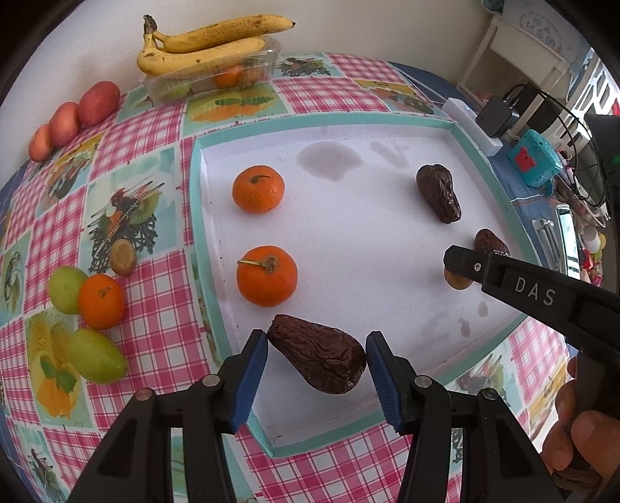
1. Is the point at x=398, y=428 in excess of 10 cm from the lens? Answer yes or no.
No.
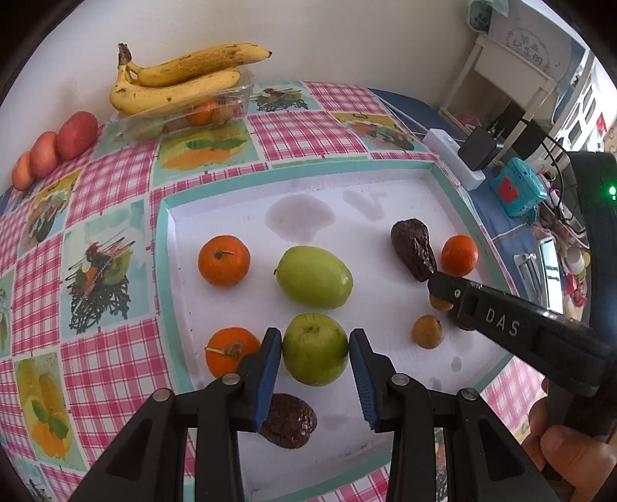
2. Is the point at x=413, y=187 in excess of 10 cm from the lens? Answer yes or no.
Yes.
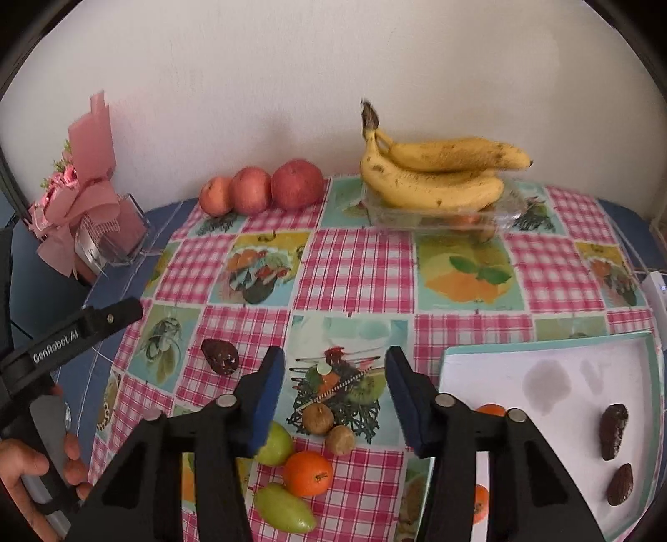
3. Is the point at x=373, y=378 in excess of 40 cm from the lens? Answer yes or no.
No.
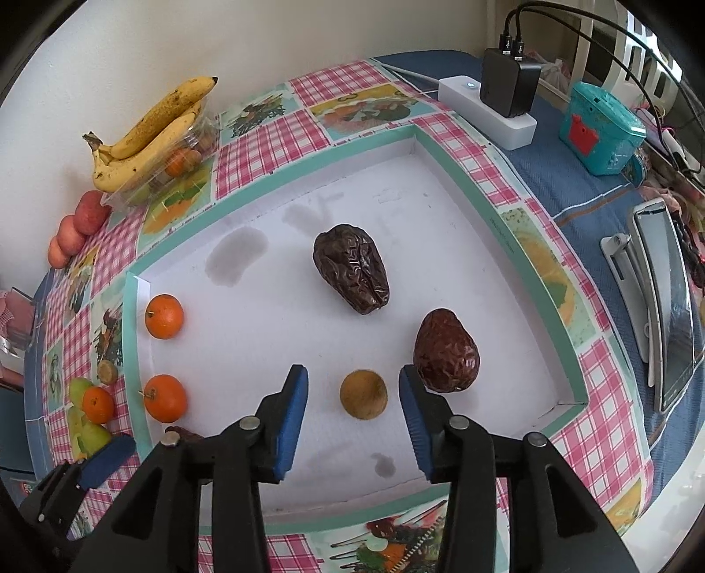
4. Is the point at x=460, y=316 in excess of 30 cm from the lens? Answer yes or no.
No.
